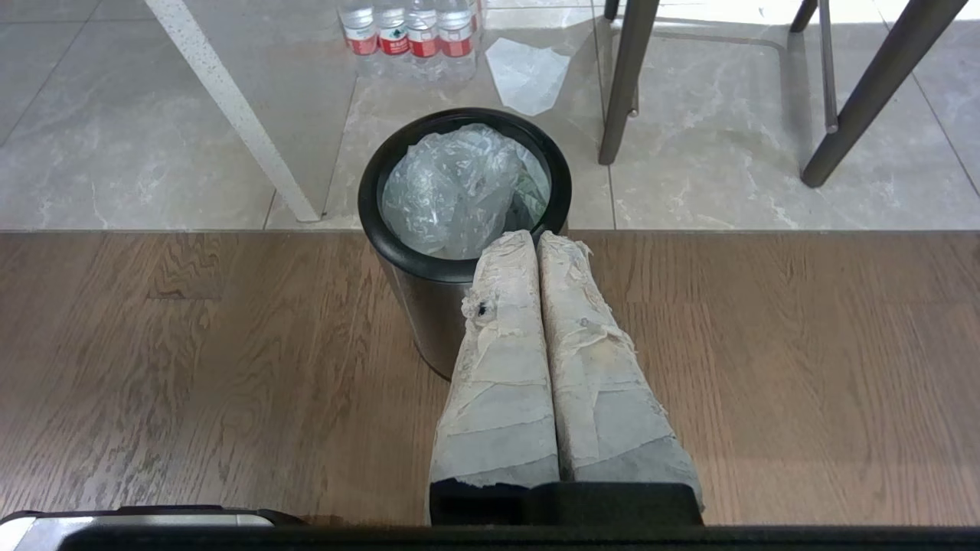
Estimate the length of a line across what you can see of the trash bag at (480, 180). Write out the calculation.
True size ≈ 17.1 cm
Edges: (390, 228), (532, 154)
Apparent size = √((532 − 390)² + (228 − 154)²) = 160 px
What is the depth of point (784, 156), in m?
0.898
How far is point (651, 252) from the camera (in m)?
0.816
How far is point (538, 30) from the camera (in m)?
1.103
